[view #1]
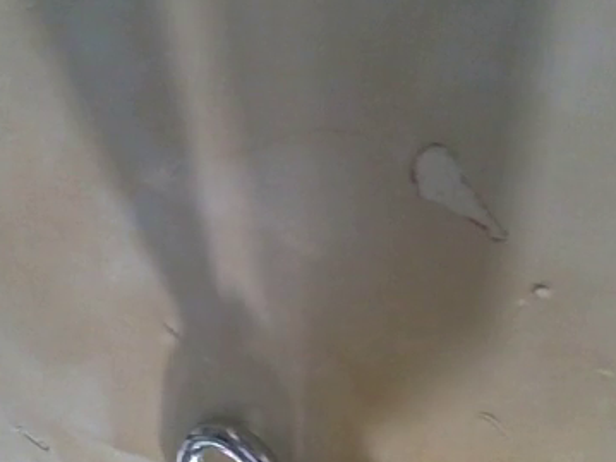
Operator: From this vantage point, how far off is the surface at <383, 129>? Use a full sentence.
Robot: The surface at <383, 129> has a depth from the camera of 7.1 cm.
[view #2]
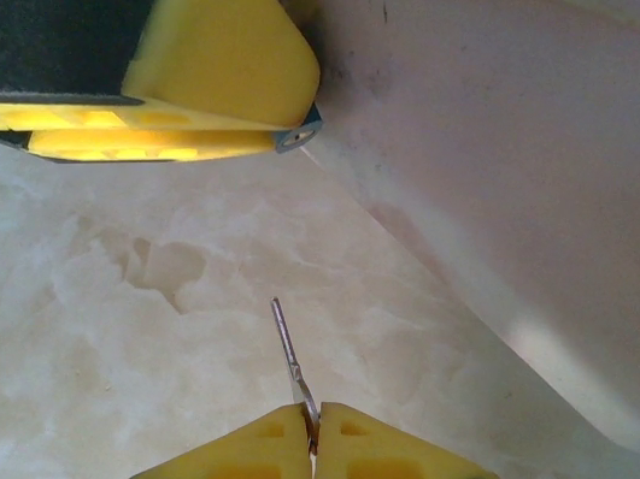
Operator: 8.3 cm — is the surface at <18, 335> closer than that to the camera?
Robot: no
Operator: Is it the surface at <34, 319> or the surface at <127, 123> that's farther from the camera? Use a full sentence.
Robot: Comparing how far the surface at <34, 319> and the surface at <127, 123> are from the camera, the farther is the surface at <34, 319>.
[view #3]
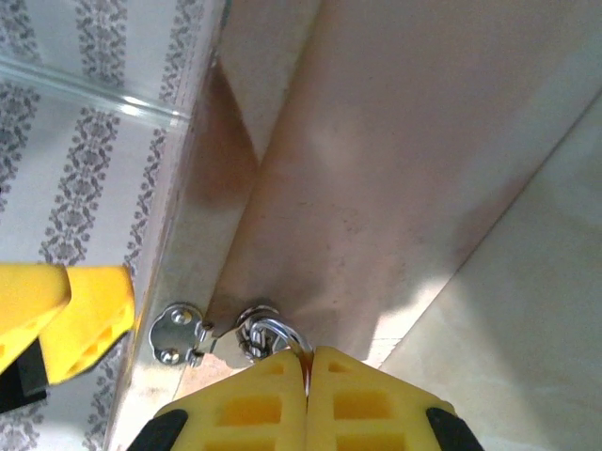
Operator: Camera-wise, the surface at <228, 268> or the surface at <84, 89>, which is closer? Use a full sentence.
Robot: From the camera's viewpoint, the closer of the surface at <228, 268> and the surface at <84, 89> is the surface at <228, 268>.
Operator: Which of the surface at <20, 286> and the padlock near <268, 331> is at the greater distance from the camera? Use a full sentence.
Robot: Seen from the camera, of the surface at <20, 286> and the padlock near <268, 331> the further one is the surface at <20, 286>.
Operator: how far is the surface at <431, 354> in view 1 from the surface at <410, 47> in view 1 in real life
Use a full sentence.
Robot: The direct distance between the surface at <410, 47> in view 1 and the surface at <431, 354> in view 1 works out to 3.4 cm.
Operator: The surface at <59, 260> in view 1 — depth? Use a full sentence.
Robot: The surface at <59, 260> in view 1 is at a depth of 9.5 cm.
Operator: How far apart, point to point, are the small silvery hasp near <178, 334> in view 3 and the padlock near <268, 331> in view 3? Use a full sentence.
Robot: The distance separating the small silvery hasp near <178, 334> in view 3 and the padlock near <268, 331> in view 3 is roughly 2.3 cm.
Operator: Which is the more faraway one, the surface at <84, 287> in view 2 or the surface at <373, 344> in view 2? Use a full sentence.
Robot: Seen from the camera, of the surface at <84, 287> in view 2 and the surface at <373, 344> in view 2 the further one is the surface at <84, 287> in view 2.
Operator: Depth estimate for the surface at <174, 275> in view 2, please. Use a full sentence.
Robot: The surface at <174, 275> in view 2 is at a depth of 20.0 cm.
